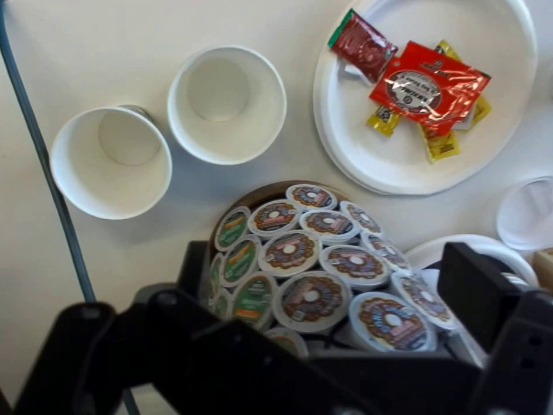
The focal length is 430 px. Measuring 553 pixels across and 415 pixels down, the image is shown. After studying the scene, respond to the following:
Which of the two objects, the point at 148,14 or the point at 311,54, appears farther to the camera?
the point at 311,54

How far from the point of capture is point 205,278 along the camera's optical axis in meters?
0.145

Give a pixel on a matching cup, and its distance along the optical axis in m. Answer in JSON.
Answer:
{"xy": [226, 105], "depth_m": 0.420}

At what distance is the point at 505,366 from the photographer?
8.6 cm

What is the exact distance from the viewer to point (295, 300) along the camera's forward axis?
10.92 inches

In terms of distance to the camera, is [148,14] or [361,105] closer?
[148,14]

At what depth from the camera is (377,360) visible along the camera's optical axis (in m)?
0.096

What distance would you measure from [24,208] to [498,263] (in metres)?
0.531

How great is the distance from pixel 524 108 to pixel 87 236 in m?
0.478

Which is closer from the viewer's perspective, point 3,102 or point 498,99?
point 3,102

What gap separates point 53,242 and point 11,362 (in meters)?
0.171

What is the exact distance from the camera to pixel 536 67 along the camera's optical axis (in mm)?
450

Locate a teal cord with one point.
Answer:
(38, 140)

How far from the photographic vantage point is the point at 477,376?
88mm

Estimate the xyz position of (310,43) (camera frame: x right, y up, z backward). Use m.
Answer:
(0.032, 0.159, -0.420)

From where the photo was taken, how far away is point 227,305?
1.103ft

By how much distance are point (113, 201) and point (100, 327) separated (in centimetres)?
28.1

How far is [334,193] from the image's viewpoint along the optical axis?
0.461 meters

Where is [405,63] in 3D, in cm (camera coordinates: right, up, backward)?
(12.5, 14.1, -43.4)
